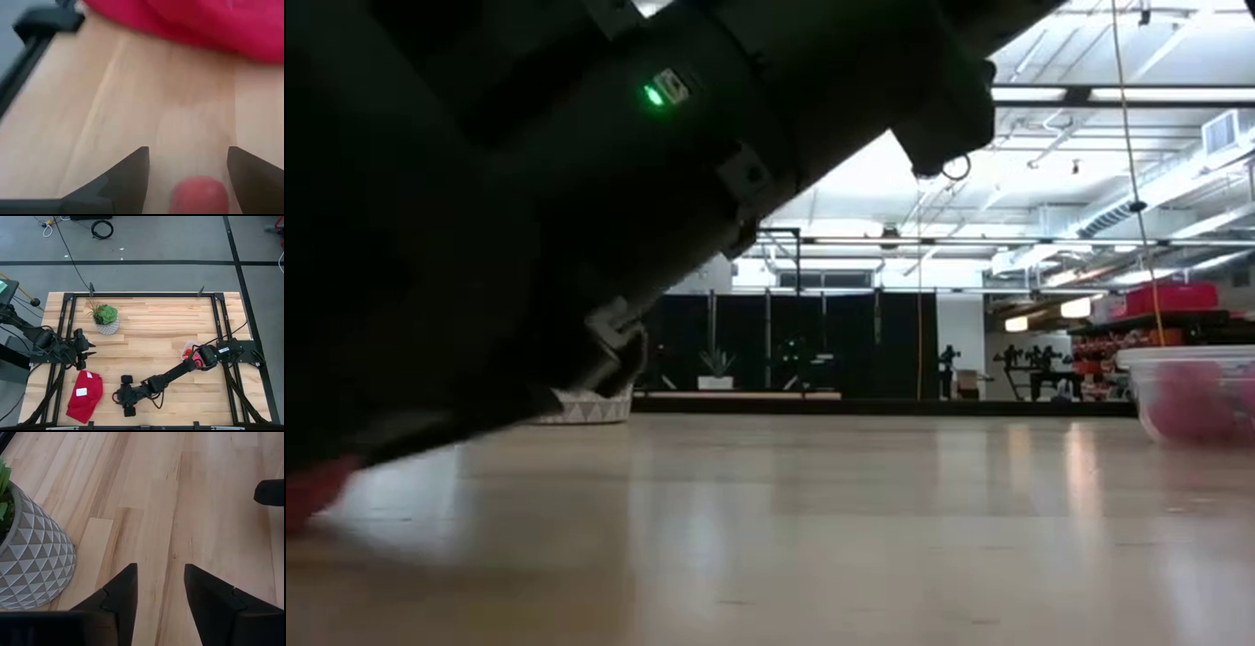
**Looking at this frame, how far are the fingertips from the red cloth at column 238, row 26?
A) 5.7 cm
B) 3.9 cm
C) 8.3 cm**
C) 8.3 cm

